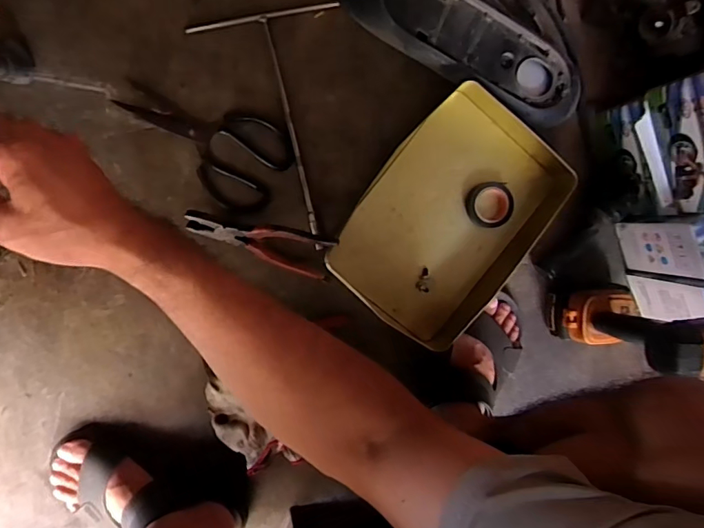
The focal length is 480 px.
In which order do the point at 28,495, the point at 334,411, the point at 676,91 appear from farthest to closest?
the point at 28,495
the point at 676,91
the point at 334,411

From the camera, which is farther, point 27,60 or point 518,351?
point 518,351

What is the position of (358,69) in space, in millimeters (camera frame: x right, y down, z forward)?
(9, -257, 639)

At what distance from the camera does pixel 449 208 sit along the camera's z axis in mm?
674

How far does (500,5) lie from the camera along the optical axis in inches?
25.42

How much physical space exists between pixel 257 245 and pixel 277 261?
0.111 feet

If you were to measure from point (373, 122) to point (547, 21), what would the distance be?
0.953 ft

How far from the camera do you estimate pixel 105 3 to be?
0.597m

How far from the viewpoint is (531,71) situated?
2.129 ft

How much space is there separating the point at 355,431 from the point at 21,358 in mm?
505

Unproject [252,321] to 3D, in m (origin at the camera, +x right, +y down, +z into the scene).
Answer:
(-0.070, 0.040, 0.341)

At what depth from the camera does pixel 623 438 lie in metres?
0.293

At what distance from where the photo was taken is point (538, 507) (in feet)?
0.872

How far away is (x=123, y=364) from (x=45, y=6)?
0.450 metres

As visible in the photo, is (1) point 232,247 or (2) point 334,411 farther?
(1) point 232,247

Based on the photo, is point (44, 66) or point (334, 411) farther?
point (44, 66)

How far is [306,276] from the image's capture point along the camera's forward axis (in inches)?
25.26

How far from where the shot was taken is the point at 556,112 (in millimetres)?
663

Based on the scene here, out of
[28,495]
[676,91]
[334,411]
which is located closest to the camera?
[334,411]

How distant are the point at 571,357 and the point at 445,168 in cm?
35.6

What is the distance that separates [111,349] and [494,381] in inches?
20.04

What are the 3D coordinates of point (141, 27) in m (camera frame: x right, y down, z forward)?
(-0.260, -0.292, 0.602)

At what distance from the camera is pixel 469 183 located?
2.338 ft
